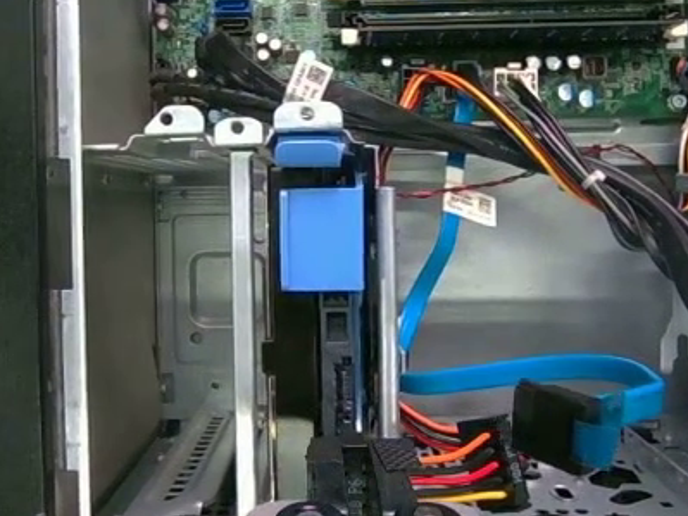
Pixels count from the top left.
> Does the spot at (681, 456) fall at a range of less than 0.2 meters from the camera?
no
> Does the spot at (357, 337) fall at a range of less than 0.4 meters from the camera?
yes
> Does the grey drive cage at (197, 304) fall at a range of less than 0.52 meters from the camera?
yes
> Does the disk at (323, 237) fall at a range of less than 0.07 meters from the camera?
no
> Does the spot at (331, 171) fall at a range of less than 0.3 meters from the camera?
yes
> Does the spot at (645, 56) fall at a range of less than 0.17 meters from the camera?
no
